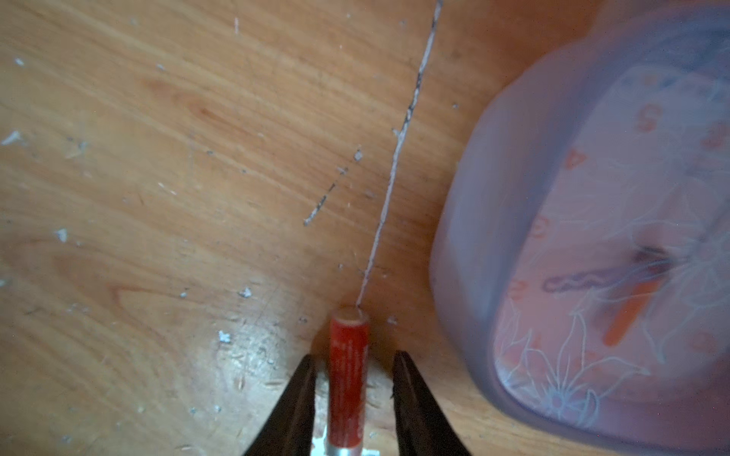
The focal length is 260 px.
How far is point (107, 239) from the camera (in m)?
0.090
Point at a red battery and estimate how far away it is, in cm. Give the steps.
Position in the image: (348, 322)
Opposite edges: (329, 380), (366, 381)
Size in the image = √((366 - 329)² + (381 - 380)²) = 37 px
Actual size ≈ 1.2 cm
Distance from the camera = focal length · actual size / size in the image = 260 · 1.2 / 37 = 8.4 cm
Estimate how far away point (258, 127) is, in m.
0.089
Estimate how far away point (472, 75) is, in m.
0.088
